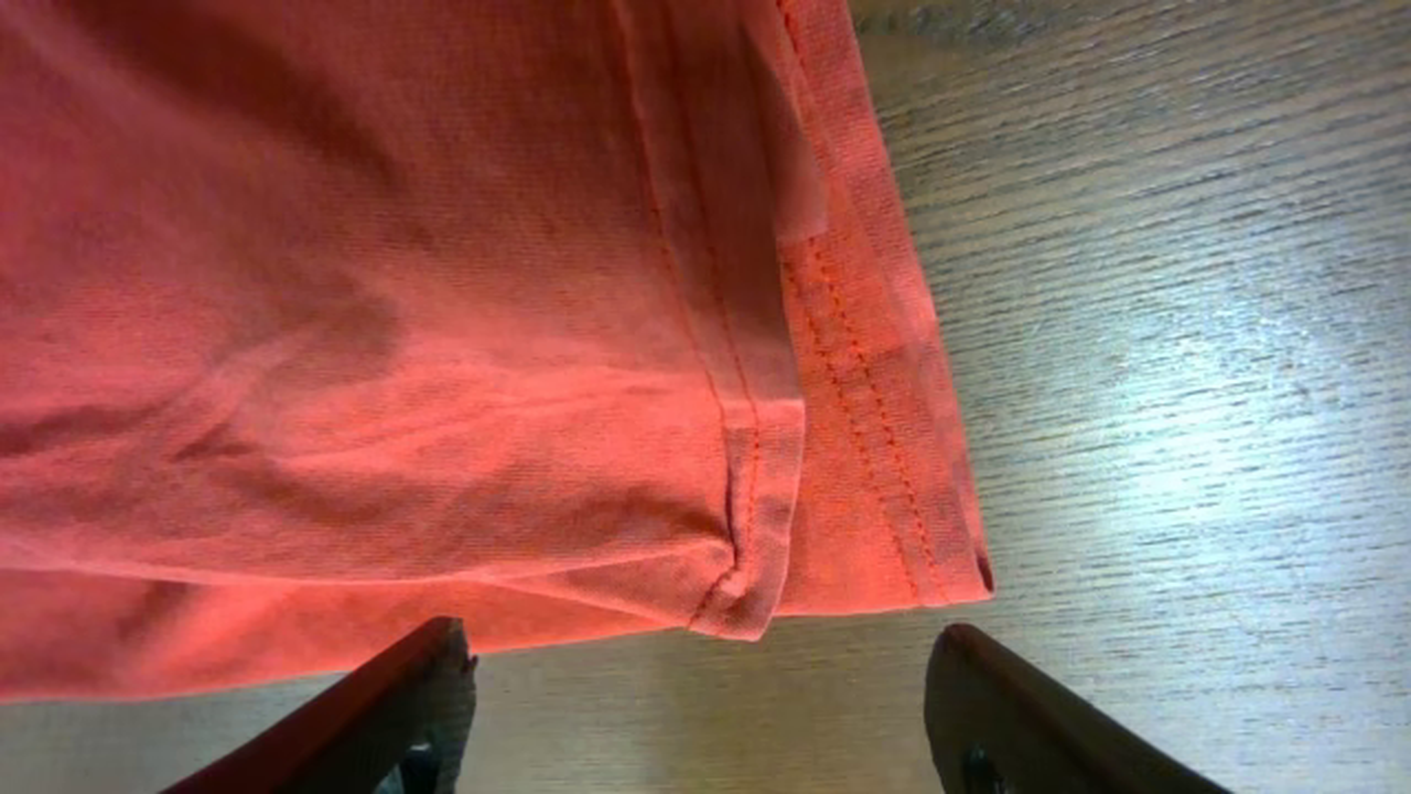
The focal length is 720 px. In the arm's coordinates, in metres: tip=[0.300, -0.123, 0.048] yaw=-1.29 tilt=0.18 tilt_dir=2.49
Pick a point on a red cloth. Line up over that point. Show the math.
Red cloth: at (472, 353)
Spot straight below the gripper: (735, 452)
Gap right in the image ≈ -0.043 m
Gap up in the image ≈ 0.024 m
Image right, in the arm's axes = (cos(yaw), sin(yaw)) = (cos(-1.29), sin(-1.29)) = (0.277, -0.961)
Image up, in the arm's axes = (-sin(yaw), cos(yaw)) = (0.961, 0.277)
Move = gap right × image right + gap up × image up = -0.043 × (0.277, -0.961) + 0.024 × (0.961, 0.277) = (0.011, 0.048) m
New position = tip + move = (0.300, -0.123) + (0.011, 0.048) = (0.311, -0.075) m
Length of the move = √(0.011² + 0.048²) = 0.049 m
Lined up before moving (within 0.02 m)? 0.049 ≥ 0.02, so no
